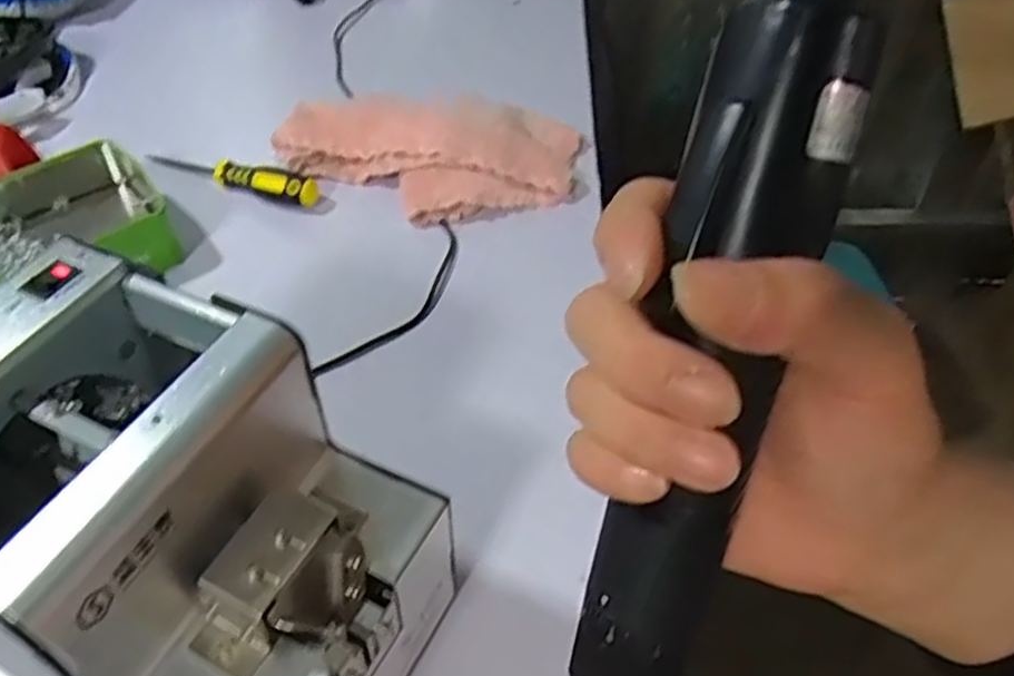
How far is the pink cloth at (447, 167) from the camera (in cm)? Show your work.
Edge pixels: (272, 147), (582, 153)
Physical size across the line of sight ≈ 22.2 cm
Size in pixels = √((582 − 272)² + (153 − 147)²) = 310 px
Focal length ≈ 800 px
Depth = focal length × physical size ÷ size in pixels = 800 × 22.2 ÷ 310 = 57.3 cm
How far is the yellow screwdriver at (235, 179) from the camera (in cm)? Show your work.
Edge pixels: (149, 156), (318, 204)
Physical size across the line of sight ≈ 12.7 cm
Size in pixels = √((318 − 149)² + (204 − 156)²) = 176 px
Depth = focal length × physical size ÷ size in pixels = 800 × 12.7 ÷ 176 = 57.7 cm
